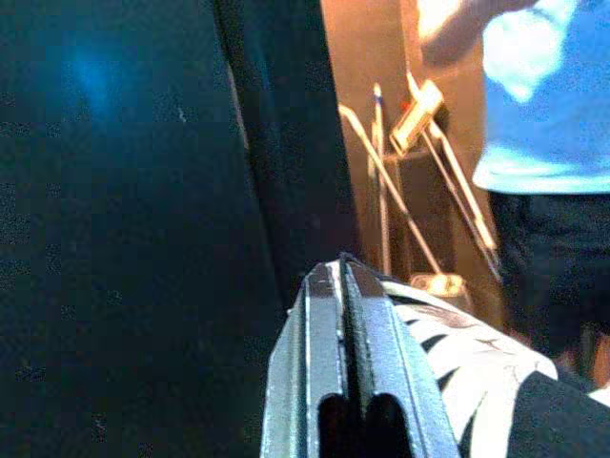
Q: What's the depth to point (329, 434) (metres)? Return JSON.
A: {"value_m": 0.065}
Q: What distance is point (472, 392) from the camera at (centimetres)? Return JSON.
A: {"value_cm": 8.6}
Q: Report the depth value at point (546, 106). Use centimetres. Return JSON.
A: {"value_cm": 62.3}
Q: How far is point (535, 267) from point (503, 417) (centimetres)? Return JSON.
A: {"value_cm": 76.9}
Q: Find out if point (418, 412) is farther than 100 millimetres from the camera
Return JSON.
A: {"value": false}
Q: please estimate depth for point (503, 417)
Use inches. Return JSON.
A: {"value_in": 3.2}
